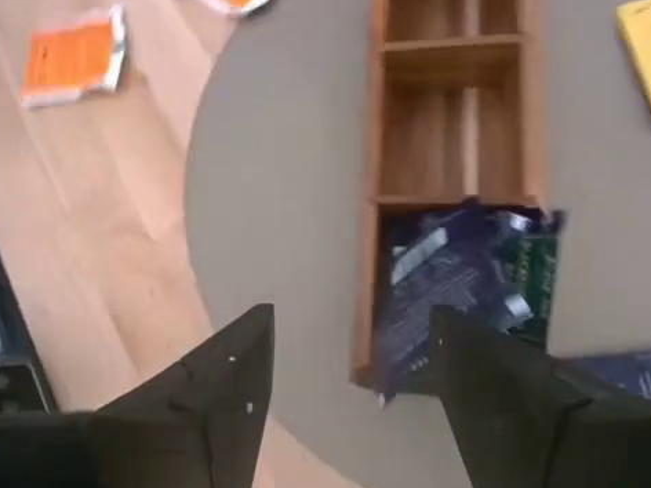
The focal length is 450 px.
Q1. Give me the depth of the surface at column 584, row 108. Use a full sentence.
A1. Measured from the camera, the surface at column 584, row 108 is 241 mm away.

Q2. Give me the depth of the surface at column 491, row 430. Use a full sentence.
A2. Measured from the camera, the surface at column 491, row 430 is 79 mm away.

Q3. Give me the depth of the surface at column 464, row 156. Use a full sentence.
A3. Measured from the camera, the surface at column 464, row 156 is 243 mm away.

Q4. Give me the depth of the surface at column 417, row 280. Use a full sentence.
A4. Measured from the camera, the surface at column 417, row 280 is 192 mm away.

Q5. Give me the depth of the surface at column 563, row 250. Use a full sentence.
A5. Measured from the camera, the surface at column 563, row 250 is 230 mm away.

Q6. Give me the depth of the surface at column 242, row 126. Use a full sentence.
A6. Measured from the camera, the surface at column 242, row 126 is 280 mm away.

